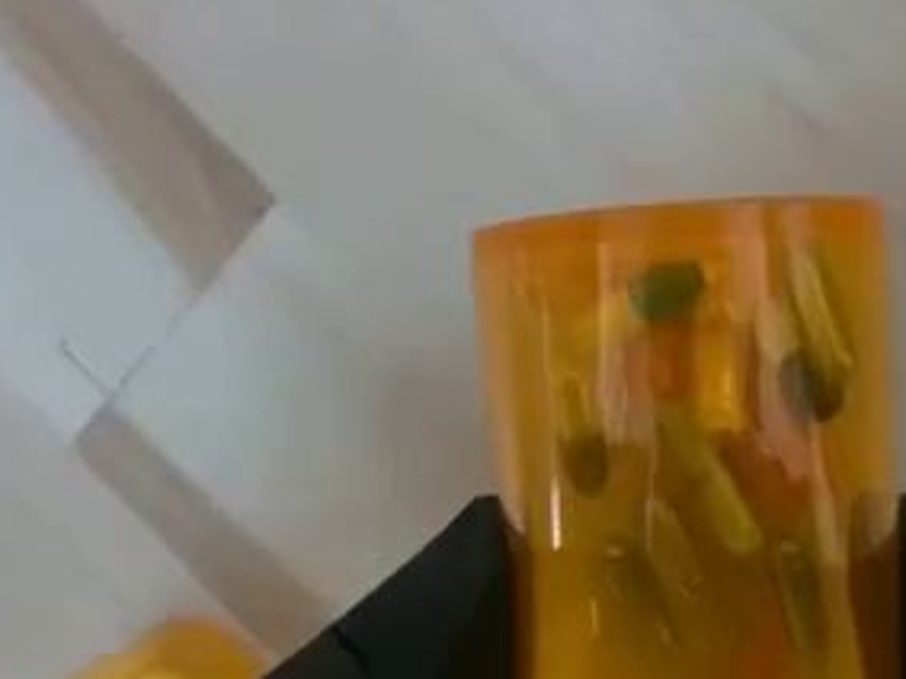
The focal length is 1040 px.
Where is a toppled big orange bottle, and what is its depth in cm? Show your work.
Position in the image: (680, 321)
Edge pixels: (519, 583), (892, 561)
Apparent span = √((892 − 519)² + (583 − 561)²) = 374 px
Actual span ≈ 3.4 cm
Distance = focal length × actual span ÷ apparent span = 1040 × 3.4 ÷ 374 = 9.5 cm
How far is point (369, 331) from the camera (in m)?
0.123
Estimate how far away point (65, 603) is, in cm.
13.6
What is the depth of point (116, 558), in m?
0.134
